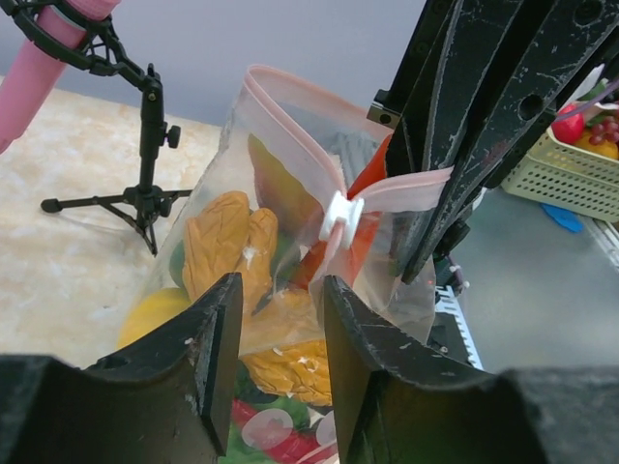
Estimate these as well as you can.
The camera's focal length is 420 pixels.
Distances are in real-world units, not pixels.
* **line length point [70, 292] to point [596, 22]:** 0.445 metres.
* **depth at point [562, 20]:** 0.148 metres.
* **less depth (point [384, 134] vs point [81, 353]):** Point [384, 134].
